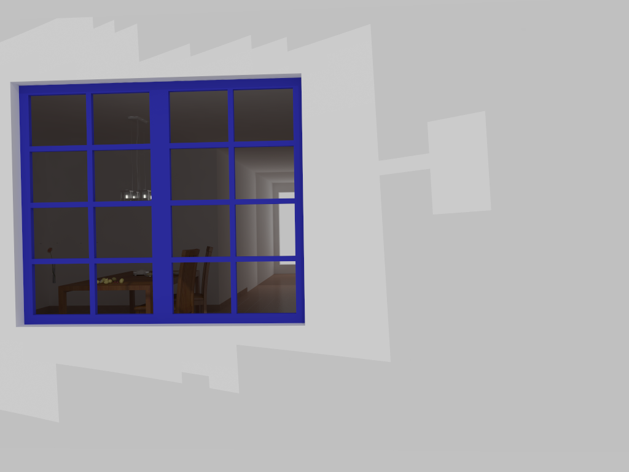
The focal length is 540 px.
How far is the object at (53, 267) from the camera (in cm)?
554.7
